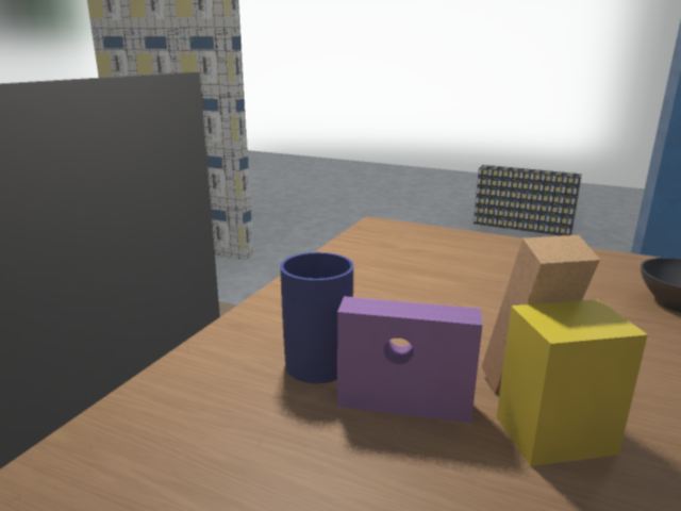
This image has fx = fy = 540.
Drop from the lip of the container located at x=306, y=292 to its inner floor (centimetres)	8.7 centimeters
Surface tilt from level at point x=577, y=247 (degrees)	17 degrees
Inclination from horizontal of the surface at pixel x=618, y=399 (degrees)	90 degrees
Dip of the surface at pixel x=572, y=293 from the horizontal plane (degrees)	73 degrees
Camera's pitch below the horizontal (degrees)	21 degrees
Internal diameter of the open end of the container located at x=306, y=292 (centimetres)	5.2 centimeters
